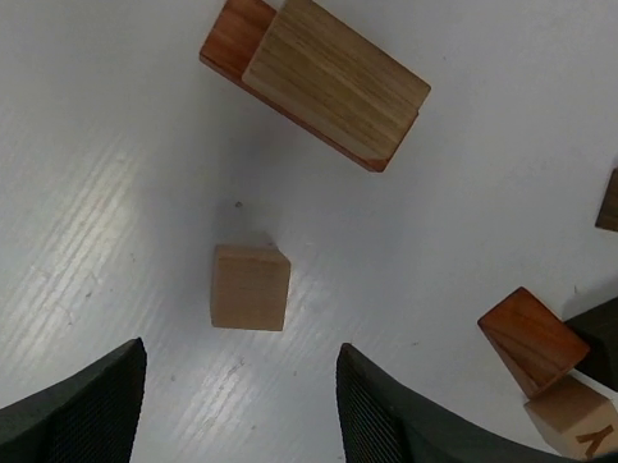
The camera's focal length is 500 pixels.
Measure the gap from the fingertips to the reddish-brown bar. (in cm) Leave out the unit.

12.4

Going 10 cm along the direction the fingers point: short of the small tan cube still?

no

Which way, and how far, should the hand shift sideways to be centered on the small tan cube (cm)? Leave out the unit. Count right as positive.

0.2

